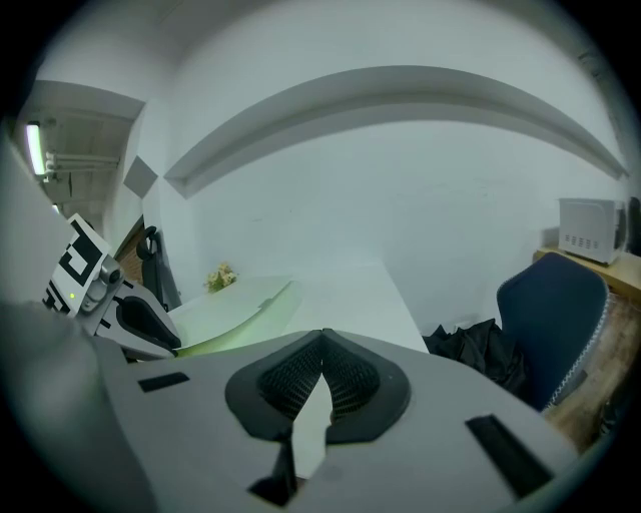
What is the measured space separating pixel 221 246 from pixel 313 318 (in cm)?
72.6

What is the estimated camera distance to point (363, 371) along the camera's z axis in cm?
6.5

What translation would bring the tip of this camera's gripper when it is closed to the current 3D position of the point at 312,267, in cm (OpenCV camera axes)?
(-3.4, -1.2, 54.6)

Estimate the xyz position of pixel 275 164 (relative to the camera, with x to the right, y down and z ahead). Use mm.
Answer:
(-205, -410, 594)

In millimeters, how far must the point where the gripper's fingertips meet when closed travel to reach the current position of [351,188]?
556

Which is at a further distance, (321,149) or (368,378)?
(321,149)

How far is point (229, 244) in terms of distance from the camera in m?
0.740

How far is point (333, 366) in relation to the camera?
0.088 metres

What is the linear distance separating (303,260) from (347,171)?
1.322 ft

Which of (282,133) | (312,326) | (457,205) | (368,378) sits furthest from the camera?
(282,133)

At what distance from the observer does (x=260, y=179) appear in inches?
24.58

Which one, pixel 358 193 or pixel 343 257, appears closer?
pixel 358 193

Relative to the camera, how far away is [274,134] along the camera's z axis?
1.847 feet

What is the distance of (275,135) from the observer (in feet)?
1.847

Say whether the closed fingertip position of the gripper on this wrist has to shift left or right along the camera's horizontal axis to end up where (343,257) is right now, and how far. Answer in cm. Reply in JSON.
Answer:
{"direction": "right", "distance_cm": 9.1}

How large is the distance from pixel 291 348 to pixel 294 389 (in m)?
0.027

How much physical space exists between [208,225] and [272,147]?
567mm

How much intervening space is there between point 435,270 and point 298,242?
58.1 centimetres

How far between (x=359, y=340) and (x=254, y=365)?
0.063 metres

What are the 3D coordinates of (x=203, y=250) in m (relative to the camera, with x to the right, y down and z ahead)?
(-0.741, -0.041, 0.806)

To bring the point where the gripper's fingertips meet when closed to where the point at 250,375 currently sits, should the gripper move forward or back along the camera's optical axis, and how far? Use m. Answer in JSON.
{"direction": "back", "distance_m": 0.053}

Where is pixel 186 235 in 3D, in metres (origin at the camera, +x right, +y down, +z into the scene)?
(-0.867, -0.138, 0.774)

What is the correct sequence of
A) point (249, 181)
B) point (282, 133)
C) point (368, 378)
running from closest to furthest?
point (368, 378), point (282, 133), point (249, 181)

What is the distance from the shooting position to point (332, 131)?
20.15 inches

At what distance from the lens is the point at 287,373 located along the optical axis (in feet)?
0.228

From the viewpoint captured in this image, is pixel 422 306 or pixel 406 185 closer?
pixel 406 185

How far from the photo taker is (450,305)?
0.541 metres
